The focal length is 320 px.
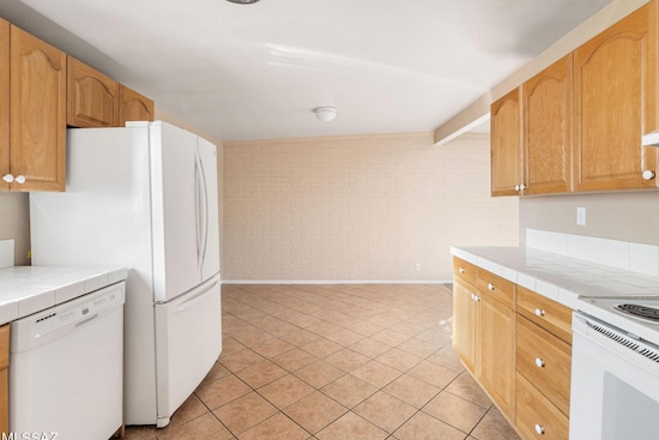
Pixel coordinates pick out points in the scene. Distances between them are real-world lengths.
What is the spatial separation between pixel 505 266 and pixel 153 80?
9.92 ft

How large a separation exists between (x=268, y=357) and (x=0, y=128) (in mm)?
2262

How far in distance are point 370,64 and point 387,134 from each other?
2.67 metres

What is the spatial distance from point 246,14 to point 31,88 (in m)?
1.16

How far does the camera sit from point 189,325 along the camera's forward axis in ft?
6.85

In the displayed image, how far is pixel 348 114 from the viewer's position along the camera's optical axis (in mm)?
3810

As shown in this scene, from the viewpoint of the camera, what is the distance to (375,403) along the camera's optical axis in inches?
84.2

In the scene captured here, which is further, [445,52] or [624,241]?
[445,52]

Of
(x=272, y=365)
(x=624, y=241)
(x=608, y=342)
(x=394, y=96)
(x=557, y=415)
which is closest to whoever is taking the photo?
(x=608, y=342)

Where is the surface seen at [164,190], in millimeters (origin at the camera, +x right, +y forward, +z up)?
(-942, 1846, 177)

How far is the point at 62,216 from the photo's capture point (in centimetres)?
190

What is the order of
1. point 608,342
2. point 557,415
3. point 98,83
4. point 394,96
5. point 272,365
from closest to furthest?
point 608,342 < point 557,415 < point 98,83 < point 272,365 < point 394,96

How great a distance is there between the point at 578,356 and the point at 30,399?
213cm

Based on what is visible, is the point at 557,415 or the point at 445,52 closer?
the point at 557,415

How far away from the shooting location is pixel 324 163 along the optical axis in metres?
5.06

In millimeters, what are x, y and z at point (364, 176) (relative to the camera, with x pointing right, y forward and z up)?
(569, 5015, 696)

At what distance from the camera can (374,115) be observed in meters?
3.89

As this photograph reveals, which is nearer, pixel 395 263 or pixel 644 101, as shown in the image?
pixel 644 101

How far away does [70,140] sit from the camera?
189 cm

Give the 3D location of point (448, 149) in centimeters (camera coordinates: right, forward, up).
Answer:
(188, 491, 112)

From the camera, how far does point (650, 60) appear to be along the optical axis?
124cm

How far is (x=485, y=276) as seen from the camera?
2.03 metres

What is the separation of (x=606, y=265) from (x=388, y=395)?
157cm
